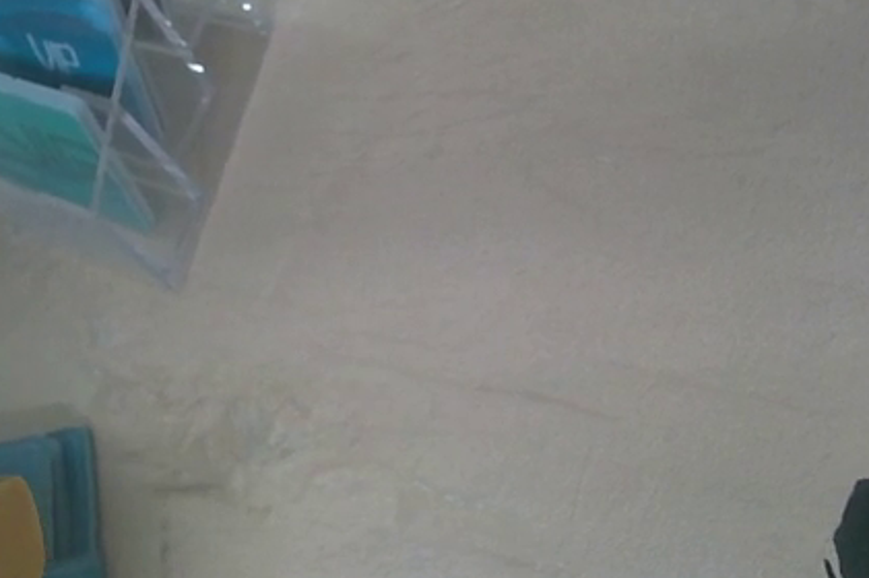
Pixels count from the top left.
Going 9 cm along the direction the fingers point: short of the teal credit card at (x=34, y=135) still? Return a boolean. -> true
teleop check: sideways distance from claw to the teal credit card at (x=34, y=135) in cm? -> left: 13.1 cm
